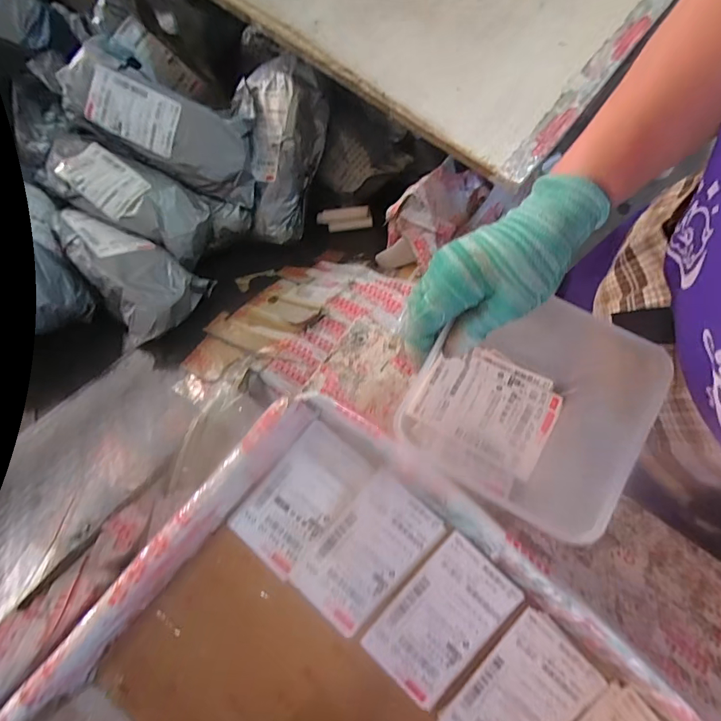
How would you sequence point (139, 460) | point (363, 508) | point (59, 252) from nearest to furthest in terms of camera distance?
point (363, 508) → point (139, 460) → point (59, 252)

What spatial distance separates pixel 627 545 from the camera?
1.349ft

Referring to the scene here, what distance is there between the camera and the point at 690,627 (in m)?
0.394

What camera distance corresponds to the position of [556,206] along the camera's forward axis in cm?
26.8

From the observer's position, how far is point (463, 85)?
0.523 m

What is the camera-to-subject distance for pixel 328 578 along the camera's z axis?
1.272 feet

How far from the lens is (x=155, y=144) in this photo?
612 millimetres

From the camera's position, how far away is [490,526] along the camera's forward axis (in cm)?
34.1

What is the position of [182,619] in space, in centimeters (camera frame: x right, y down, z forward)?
(-16.9, 24.5, 39.6)

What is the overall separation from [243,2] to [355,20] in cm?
15.7

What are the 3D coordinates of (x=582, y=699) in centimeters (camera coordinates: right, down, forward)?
(19.1, 29.3, 36.0)

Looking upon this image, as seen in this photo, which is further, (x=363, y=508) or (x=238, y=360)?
(x=238, y=360)

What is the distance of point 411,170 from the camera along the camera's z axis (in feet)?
2.245

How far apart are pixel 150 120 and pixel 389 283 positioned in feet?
1.365

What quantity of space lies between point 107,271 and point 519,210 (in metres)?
0.503

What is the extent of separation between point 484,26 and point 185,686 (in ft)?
2.681

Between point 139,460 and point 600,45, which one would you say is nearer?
point 139,460

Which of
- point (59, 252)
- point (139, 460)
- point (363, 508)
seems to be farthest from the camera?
point (59, 252)

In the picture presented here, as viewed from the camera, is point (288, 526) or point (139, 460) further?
point (139, 460)

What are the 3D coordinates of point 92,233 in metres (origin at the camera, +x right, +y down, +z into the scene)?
(-0.378, -0.178, 0.588)

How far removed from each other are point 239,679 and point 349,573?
0.465 feet

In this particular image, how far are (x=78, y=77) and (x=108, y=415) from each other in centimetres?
48.5

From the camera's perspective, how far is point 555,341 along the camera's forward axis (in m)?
0.448
